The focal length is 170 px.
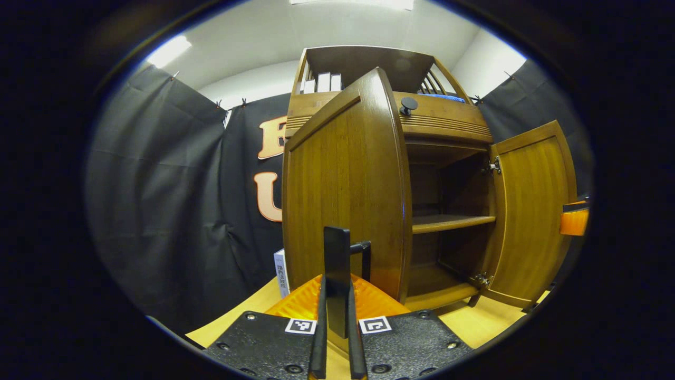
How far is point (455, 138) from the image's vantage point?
31.7 centimetres

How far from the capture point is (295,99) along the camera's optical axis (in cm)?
35.8

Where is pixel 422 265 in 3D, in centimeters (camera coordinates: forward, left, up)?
(65.0, -40.5, -38.6)

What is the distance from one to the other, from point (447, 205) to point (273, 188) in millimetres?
873

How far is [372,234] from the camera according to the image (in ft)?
0.477

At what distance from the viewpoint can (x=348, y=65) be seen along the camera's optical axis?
0.573m

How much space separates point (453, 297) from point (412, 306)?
14.0 centimetres

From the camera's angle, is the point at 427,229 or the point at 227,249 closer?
the point at 427,229

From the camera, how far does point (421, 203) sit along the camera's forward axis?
0.661 m

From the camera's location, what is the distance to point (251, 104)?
0.960 meters

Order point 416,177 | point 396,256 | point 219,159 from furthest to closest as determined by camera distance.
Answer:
point 219,159
point 416,177
point 396,256

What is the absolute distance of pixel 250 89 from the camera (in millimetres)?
1050

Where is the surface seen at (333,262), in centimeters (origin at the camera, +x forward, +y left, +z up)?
(11.9, 0.3, -5.9)

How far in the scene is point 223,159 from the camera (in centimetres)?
91.0

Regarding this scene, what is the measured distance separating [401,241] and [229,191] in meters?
1.069

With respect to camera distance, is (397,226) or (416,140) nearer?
(397,226)

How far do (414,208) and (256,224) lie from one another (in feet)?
2.896

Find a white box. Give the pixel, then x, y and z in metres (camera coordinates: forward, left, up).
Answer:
[281,272], at (0.519, 0.196, -0.319)
